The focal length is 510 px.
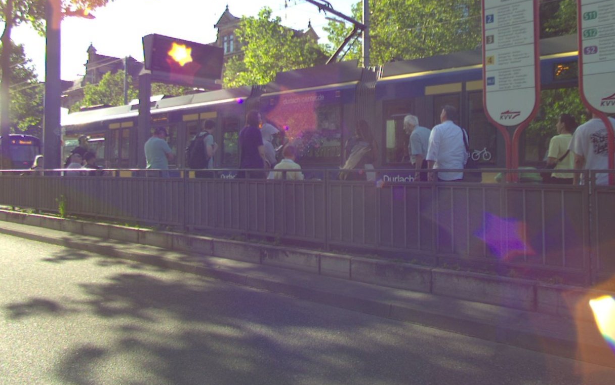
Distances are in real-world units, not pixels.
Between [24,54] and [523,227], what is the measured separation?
51.9 meters

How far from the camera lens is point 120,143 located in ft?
54.7

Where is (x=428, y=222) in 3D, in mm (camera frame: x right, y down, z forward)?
(1226, 292, 5074)

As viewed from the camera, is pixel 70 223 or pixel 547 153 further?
pixel 70 223

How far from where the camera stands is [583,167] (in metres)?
4.67

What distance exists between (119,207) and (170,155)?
1407 millimetres

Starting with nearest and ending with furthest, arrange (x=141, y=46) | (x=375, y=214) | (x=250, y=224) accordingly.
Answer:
(x=375, y=214)
(x=250, y=224)
(x=141, y=46)

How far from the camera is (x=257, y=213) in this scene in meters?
6.80

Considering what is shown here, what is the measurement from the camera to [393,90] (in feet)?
31.4

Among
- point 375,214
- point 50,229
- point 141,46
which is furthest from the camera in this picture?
point 50,229

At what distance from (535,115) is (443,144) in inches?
67.6

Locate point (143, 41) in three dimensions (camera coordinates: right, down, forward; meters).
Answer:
(-3.08, -2.77, 9.52)

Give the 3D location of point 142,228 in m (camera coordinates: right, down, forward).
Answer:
(-2.75, 0.57, 8.73)

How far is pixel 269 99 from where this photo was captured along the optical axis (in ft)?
39.0

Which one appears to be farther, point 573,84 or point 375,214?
point 375,214

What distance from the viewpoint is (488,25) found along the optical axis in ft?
15.5

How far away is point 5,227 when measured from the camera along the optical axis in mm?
11782

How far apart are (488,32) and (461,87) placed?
4.05 meters

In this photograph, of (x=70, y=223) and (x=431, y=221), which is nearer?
(x=431, y=221)

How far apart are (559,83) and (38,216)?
10.9 m

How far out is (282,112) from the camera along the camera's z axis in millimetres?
11591

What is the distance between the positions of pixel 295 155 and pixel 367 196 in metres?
1.64

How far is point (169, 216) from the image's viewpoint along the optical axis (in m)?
8.07
